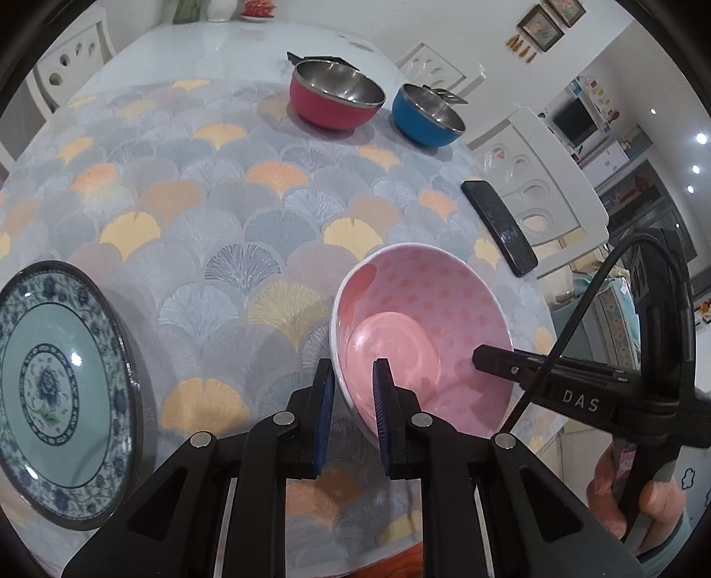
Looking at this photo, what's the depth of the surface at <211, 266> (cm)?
About 17.5 cm
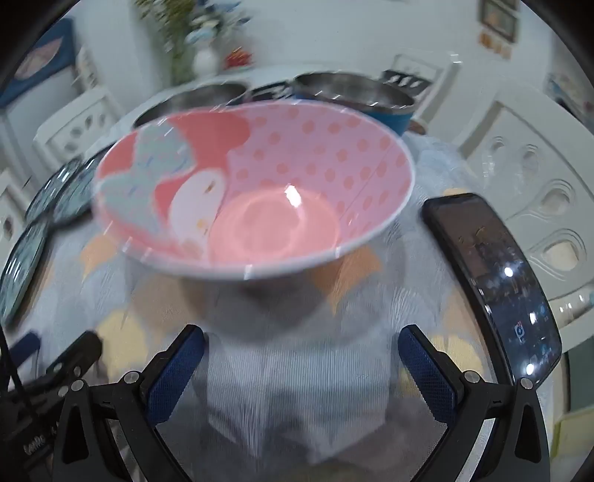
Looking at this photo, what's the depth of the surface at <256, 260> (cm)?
About 13.5 cm
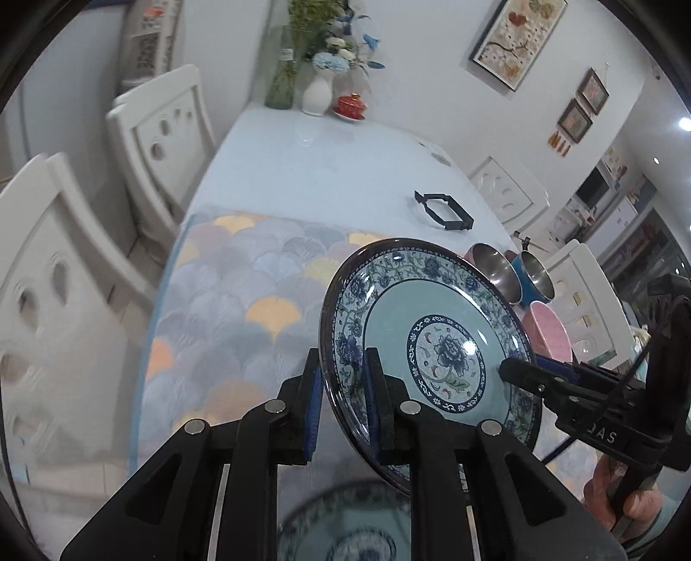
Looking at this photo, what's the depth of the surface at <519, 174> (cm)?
About 69.1 cm
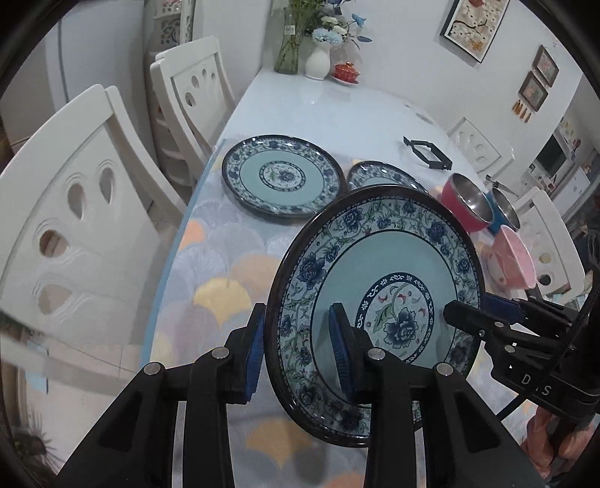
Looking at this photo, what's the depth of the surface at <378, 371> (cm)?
About 6.9 cm
